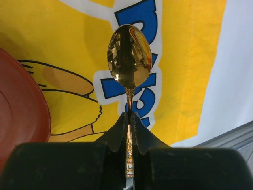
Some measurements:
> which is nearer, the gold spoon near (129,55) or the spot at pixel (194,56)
gold spoon near (129,55)
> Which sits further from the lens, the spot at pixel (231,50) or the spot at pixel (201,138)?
spot at pixel (201,138)
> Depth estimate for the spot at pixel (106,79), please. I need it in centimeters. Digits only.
16.6
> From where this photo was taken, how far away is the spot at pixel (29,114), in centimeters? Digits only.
14.6
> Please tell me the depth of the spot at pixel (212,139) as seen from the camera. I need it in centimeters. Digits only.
34.1
